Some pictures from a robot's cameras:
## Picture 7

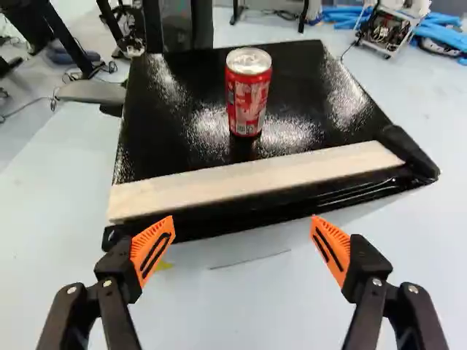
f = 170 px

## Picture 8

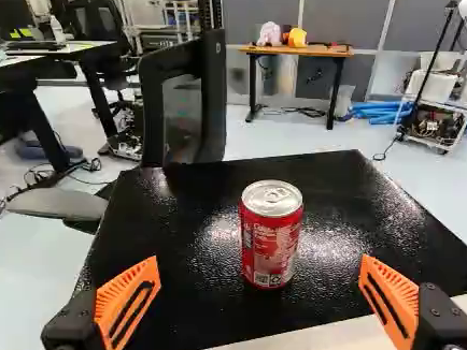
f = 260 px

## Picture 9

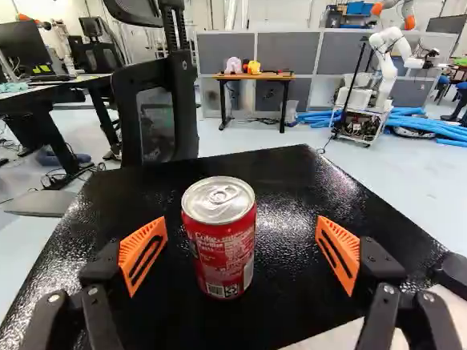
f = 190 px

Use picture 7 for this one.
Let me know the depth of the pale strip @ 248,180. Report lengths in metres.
around 0.246 meters
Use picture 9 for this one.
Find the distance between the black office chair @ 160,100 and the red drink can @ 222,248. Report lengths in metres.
around 0.507 meters
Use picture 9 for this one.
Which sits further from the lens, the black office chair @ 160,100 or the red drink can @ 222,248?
the black office chair
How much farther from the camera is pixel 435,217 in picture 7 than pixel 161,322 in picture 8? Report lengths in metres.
0.837 meters
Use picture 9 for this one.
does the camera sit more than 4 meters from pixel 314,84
no
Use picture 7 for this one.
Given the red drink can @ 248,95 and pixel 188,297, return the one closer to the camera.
the red drink can @ 248,95
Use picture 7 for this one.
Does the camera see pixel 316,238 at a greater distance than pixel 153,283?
no
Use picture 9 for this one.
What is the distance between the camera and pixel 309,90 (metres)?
around 2.877 meters
